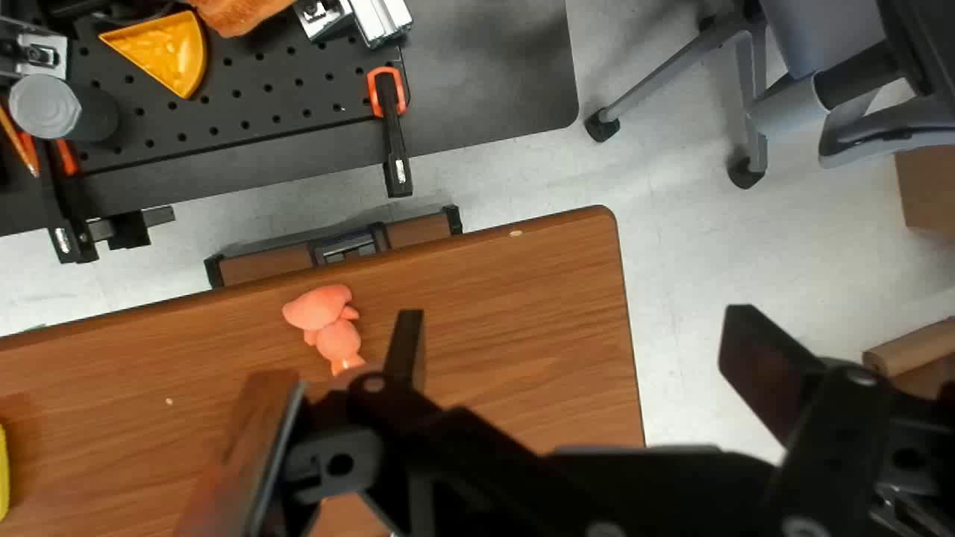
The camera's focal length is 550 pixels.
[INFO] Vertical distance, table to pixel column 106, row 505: 0.0 centimetres
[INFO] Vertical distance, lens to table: 45.7 centimetres
